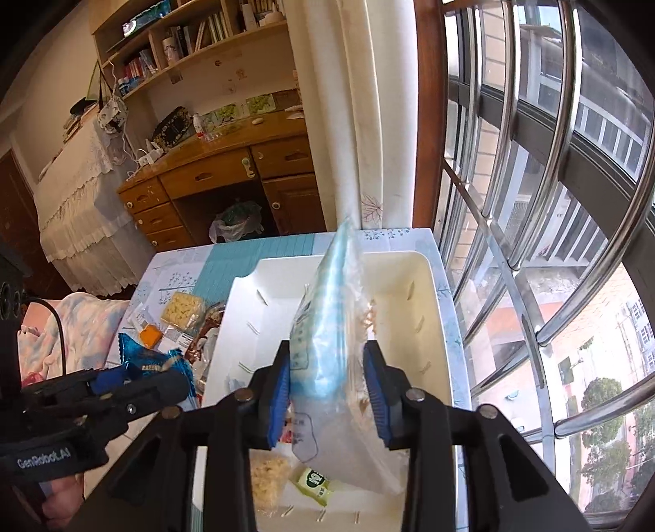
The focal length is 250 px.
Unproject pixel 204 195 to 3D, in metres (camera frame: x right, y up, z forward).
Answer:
(-0.701, 0.489, 1.232)

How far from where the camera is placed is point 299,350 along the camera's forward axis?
10.3 cm

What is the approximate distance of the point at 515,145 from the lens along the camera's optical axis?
241mm

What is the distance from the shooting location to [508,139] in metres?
0.242

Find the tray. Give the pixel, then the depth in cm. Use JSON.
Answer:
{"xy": [424, 334], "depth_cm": 28.9}

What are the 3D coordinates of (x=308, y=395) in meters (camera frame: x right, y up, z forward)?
(-0.008, -0.046, 0.095)

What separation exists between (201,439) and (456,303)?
1.963 ft

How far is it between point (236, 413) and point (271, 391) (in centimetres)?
1.6

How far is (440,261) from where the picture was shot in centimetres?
39.3

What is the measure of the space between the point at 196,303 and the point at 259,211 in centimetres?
112.3

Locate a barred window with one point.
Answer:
(532,205)

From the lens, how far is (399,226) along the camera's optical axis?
450 mm

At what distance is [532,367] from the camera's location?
0.706 ft

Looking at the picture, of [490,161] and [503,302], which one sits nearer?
[503,302]

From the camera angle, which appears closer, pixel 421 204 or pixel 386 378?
pixel 386 378

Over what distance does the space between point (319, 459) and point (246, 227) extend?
1340 mm

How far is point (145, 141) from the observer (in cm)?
102.6

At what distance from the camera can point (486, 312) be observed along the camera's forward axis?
0.374 metres

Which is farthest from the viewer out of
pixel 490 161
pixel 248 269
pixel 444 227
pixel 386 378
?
pixel 444 227
